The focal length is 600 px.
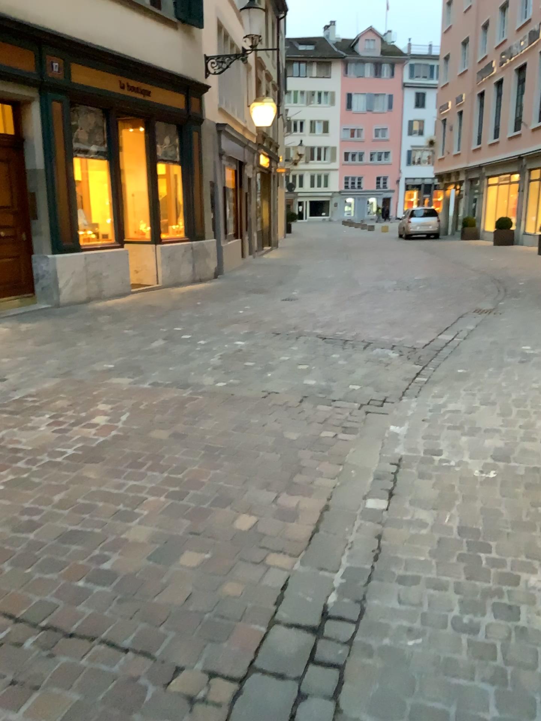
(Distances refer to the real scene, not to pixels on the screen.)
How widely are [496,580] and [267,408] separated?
6.78 ft

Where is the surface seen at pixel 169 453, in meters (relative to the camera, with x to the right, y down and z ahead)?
(-0.54, 0.54, 3.20)

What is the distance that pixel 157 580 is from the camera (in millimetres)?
2102

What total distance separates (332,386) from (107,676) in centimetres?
308

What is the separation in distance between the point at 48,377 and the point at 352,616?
345 cm

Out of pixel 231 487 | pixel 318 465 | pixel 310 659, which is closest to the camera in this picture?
pixel 310 659

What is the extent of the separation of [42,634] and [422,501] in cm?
165

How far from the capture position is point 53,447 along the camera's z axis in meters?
3.28

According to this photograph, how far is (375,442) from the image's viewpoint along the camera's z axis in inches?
136

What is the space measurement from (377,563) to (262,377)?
255 cm

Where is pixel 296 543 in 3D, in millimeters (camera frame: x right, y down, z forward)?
(104, 751, 2361)

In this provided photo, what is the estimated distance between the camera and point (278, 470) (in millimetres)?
3027

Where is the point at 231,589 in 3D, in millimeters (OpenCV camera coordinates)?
(-132, 813, 2068)

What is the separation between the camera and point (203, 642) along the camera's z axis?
181 centimetres

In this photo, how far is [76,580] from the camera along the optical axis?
2.09 m

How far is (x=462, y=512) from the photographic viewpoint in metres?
2.60

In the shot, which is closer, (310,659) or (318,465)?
(310,659)

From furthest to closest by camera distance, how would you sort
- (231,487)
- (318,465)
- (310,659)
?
(318,465) > (231,487) > (310,659)

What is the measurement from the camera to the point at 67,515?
2.54 metres

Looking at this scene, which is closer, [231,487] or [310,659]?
[310,659]

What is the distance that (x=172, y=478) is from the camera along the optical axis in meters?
2.90

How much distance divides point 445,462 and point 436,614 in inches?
51.1
